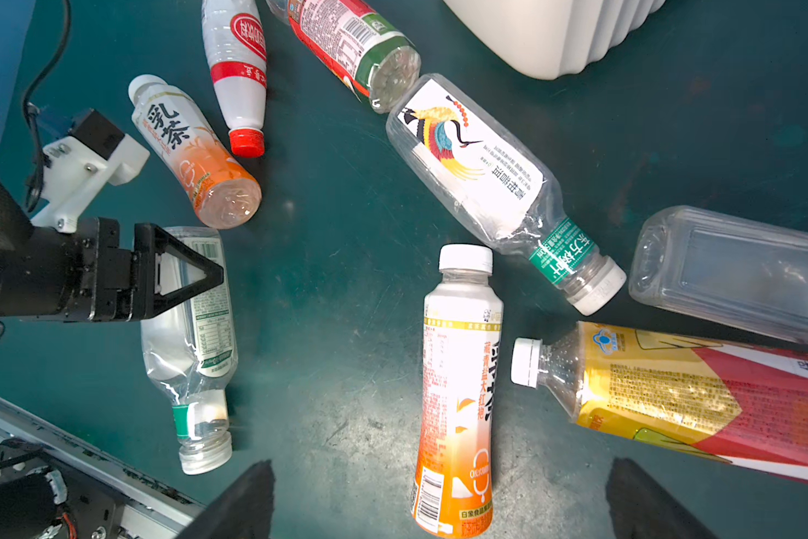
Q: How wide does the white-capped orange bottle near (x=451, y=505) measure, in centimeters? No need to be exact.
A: 5 centimeters
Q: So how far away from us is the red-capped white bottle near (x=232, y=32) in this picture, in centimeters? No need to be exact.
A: 35 centimeters
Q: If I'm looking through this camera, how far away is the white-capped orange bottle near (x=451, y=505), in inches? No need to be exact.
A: 10 inches
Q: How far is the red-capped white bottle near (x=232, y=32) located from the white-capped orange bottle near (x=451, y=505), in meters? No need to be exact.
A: 0.42 meters
